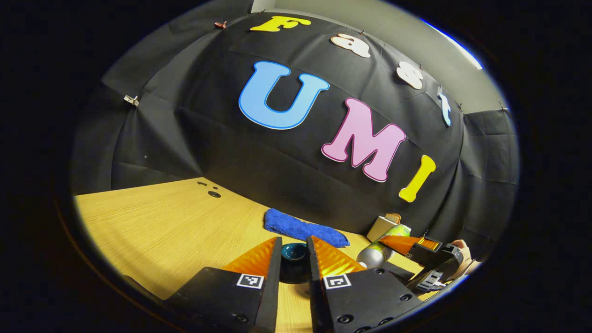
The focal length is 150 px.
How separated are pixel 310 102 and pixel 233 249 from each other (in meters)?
0.639

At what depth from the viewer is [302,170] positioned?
0.636 meters

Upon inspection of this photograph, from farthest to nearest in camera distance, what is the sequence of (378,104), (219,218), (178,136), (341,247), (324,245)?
(378,104) → (178,136) → (341,247) → (219,218) → (324,245)

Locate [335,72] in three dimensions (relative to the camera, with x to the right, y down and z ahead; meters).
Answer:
(0.188, -0.523, 0.585)

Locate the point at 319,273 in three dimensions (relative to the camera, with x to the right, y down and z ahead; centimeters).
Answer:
(1.4, 7.4, 6.9)

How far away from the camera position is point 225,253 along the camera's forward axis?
234mm

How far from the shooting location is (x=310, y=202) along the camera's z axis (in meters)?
0.657

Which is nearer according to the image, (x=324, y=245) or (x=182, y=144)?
(x=324, y=245)

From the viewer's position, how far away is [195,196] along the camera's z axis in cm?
42.7

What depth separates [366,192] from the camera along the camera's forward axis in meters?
0.648

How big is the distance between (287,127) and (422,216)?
98.8cm

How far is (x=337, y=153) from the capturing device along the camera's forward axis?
0.621 metres

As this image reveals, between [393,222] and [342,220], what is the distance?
274 millimetres

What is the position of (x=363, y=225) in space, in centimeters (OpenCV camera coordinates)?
(35.3, 35.0, 67.7)

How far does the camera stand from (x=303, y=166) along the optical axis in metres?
0.633

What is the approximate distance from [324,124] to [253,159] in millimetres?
344

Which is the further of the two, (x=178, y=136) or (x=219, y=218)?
(x=178, y=136)

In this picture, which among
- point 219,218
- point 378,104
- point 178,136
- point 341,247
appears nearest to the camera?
point 219,218

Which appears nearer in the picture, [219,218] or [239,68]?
[219,218]

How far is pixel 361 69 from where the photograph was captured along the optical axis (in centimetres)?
58.4

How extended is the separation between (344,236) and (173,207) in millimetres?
610

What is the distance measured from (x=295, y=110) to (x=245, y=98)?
0.736 ft

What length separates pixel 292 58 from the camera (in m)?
0.553
